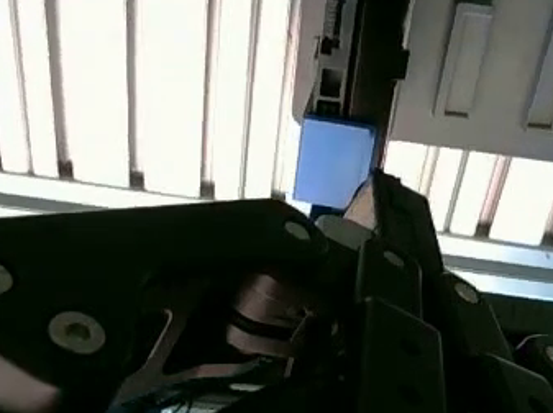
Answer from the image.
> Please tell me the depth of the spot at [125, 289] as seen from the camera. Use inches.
3.5 in.
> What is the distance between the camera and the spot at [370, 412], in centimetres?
7.7 cm.
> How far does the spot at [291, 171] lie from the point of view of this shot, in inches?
14.3 in.
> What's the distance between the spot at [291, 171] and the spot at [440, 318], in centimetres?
25.0 cm.
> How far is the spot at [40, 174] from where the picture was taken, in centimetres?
38.1 cm.
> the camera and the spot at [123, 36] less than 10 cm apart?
No.
